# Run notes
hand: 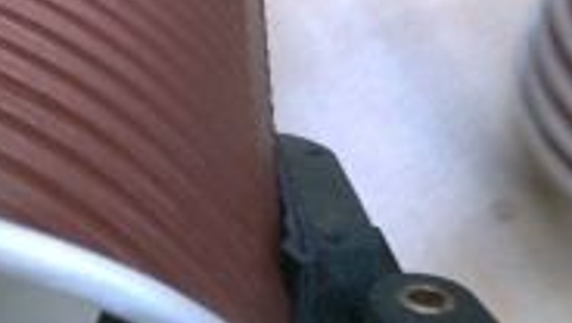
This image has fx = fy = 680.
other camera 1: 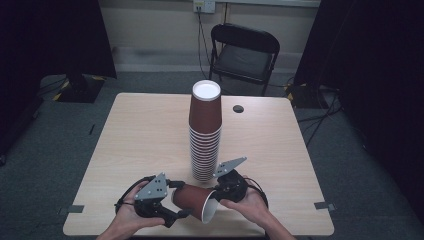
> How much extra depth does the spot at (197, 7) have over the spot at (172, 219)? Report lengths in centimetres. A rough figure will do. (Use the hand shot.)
2 centimetres.
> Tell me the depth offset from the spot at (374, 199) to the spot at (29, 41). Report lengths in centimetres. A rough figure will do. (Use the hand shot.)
-12 centimetres.
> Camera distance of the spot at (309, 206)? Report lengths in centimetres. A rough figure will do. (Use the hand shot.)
9 centimetres.
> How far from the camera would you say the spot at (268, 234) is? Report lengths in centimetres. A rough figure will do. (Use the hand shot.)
8 centimetres.
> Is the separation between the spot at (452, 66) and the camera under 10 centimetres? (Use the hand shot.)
Nope.
